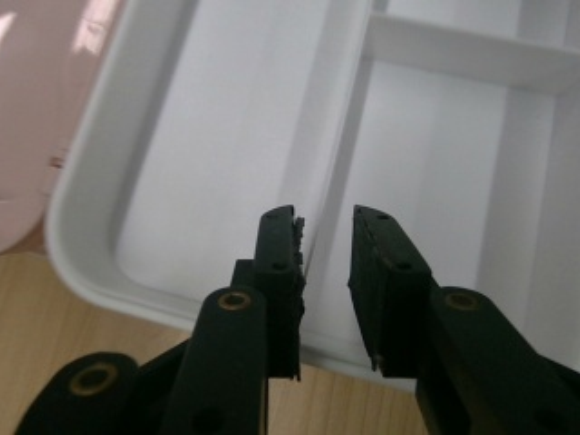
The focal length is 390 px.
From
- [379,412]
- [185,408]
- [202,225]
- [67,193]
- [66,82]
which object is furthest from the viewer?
[379,412]

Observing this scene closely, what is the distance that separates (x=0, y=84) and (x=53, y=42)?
0.031 meters

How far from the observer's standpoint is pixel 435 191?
15.8 cm

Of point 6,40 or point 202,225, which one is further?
point 6,40

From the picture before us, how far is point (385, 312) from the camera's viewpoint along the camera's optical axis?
0.254ft

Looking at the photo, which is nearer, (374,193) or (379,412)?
(374,193)

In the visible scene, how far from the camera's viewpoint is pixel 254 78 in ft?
0.534

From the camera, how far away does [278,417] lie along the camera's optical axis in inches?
8.89

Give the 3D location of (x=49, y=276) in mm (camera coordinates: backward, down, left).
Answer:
(-250, 38, 155)

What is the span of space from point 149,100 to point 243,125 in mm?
39

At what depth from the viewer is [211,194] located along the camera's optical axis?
0.497 feet

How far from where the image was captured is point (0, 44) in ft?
0.611

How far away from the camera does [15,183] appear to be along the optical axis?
0.164 meters

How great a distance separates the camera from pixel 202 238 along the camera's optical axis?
14.8cm

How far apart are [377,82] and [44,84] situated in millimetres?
150

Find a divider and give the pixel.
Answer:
[481, 55]

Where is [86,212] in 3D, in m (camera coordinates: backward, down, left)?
(-0.134, -0.002, 0.071)

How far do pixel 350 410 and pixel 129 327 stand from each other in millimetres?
141
